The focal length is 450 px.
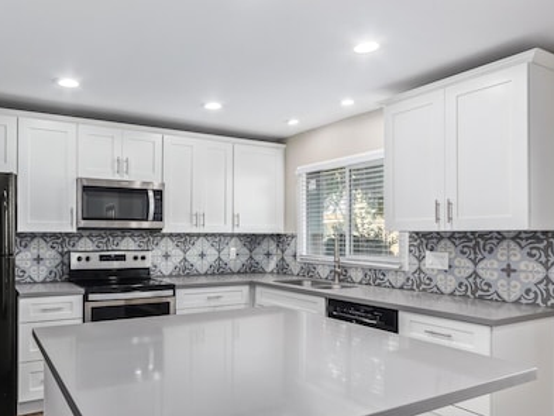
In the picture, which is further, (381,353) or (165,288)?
(165,288)

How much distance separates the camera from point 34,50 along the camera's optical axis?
240 centimetres

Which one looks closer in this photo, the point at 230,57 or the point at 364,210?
the point at 230,57

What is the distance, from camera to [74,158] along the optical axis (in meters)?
3.47

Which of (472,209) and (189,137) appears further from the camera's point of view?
(189,137)

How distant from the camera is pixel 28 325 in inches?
117

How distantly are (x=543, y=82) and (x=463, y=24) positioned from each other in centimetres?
64

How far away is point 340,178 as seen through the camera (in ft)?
13.9

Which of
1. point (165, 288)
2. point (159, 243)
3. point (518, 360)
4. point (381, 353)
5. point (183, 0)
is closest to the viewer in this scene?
point (381, 353)

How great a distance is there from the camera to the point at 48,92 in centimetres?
312

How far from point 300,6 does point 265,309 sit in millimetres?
1450

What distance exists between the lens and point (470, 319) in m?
2.52

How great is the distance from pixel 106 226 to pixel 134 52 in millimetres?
1557

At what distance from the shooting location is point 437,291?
340cm

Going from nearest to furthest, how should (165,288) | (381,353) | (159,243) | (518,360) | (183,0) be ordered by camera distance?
(381,353) → (183,0) → (518,360) → (165,288) → (159,243)

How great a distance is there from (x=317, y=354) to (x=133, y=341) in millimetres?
645

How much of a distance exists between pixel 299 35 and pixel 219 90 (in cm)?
99

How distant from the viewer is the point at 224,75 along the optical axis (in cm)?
297

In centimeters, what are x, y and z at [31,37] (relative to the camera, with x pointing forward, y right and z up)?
(225, -129, 90)

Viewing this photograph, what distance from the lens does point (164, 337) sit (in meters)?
1.62

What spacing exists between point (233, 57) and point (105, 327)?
1721 millimetres

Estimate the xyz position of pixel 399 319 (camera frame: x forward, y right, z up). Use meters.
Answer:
(2.90, 0.74, -0.69)

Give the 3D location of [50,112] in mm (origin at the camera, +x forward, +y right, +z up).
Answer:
(3589, -1913, 813)
